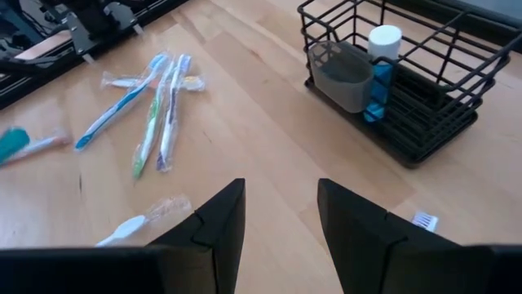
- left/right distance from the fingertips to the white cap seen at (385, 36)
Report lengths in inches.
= 3.2 right
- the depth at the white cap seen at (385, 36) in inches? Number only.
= 7.6
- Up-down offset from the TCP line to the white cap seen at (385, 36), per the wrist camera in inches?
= 2.4 up
